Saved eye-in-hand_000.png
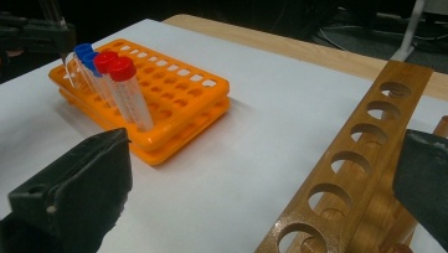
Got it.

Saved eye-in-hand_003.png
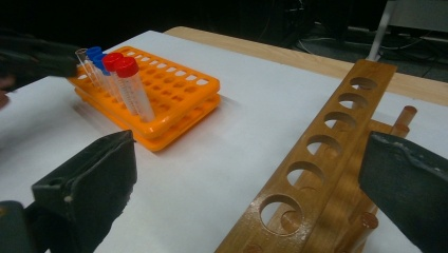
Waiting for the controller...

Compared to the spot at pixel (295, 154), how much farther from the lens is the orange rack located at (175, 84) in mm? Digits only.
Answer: 158
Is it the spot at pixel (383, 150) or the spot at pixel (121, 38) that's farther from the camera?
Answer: spot at pixel (121, 38)
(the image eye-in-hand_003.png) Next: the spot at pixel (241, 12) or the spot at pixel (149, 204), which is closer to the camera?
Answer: spot at pixel (149, 204)
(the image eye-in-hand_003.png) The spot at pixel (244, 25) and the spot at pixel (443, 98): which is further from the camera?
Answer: spot at pixel (244, 25)
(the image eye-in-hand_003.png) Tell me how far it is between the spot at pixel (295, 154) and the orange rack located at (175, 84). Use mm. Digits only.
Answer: 210
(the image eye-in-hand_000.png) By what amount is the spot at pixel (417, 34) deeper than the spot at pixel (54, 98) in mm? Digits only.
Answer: 1200
